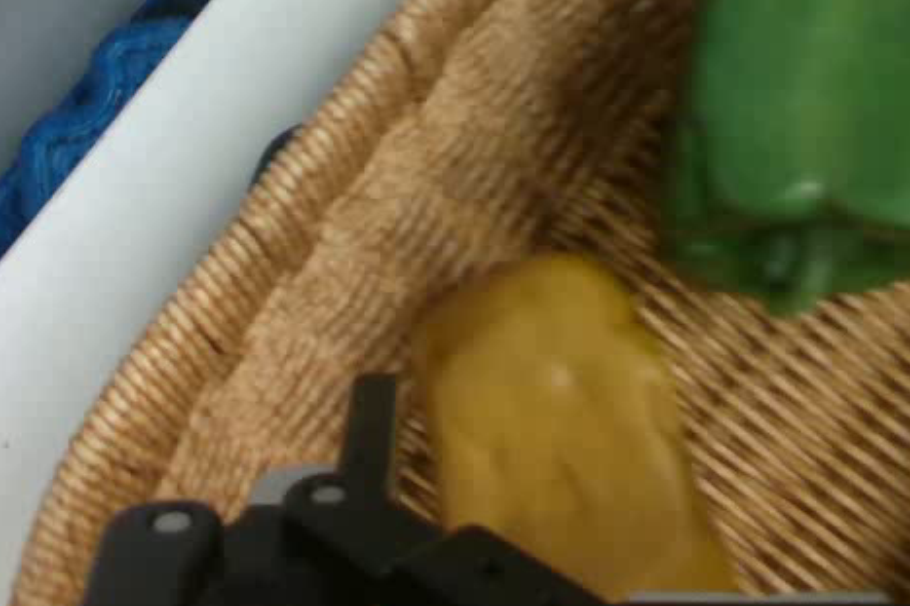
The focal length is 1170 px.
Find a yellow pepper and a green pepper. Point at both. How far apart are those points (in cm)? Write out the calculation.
Yellow pepper: at (558, 416), depth ≈ 22.8 cm
Green pepper: at (838, 92), depth ≈ 22.4 cm
Difference across the image ≈ 8.2 cm
Depth difference = 22.8 − 22.4 = 0.4 cm
Distance = √(difference across the image² + depth difference²) = √(8.2² + 0.4²) = 8.2 cm
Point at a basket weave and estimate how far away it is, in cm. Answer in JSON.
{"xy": [417, 160], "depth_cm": 26.0}
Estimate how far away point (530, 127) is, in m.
0.280
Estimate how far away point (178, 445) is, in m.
0.235
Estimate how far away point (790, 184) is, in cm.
22.1
